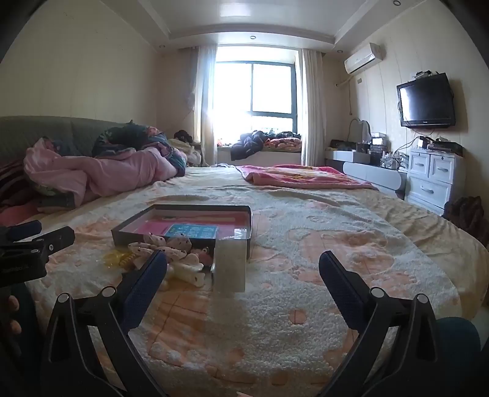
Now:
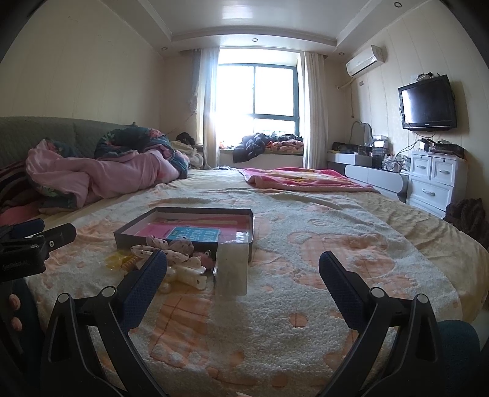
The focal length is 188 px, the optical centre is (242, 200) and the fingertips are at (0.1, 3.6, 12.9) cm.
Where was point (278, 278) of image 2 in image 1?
[277, 275]
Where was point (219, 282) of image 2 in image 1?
[217, 278]
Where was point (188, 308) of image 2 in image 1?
[186, 306]
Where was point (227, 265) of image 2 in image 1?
[225, 261]
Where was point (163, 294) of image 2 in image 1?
[161, 292]
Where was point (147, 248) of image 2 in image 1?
[144, 245]
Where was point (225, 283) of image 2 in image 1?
[223, 280]
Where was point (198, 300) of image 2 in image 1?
[197, 297]
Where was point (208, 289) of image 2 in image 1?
[207, 286]
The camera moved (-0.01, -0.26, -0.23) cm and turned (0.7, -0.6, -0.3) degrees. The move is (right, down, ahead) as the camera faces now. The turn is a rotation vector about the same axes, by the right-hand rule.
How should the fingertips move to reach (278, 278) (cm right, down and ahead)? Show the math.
Same point in image 1: (277, 275)
Lens distortion: small
Corrected for the turn = (277, 275) rotated by (-0.7, 0.6, 0.3) degrees = (279, 278)
Parallax in x = 279 - 278 = 1 px, too small to triangulate
Estimated depth ≈ 27.5 cm
Right of the camera ≈ 5.7 cm
Down from the camera ≈ 12.3 cm
Offset = (right, down, depth) - fingertips = (5.7, 12.3, 27.5) - (0.1, 3.6, 12.9) = (5.6, 8.7, 14.6) cm
Between the fingers? no
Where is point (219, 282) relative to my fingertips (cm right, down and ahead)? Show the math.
Same point in image 1: (217, 278)
Lens distortion: small
Corrected for the turn = (217, 278) rotated by (-0.7, 0.6, 0.3) degrees = (218, 280)
Parallax in y = 280 - 282 = -2 px, too small to triangulate
Estimated depth ≈ 22.5 cm
Right of the camera ≈ -2.9 cm
Down from the camera ≈ 10.5 cm
Offset = (right, down, depth) - fingertips = (-2.9, 10.5, 22.5) - (0.1, 3.6, 12.9) = (-3.0, 6.9, 9.6) cm
Between the fingers? no
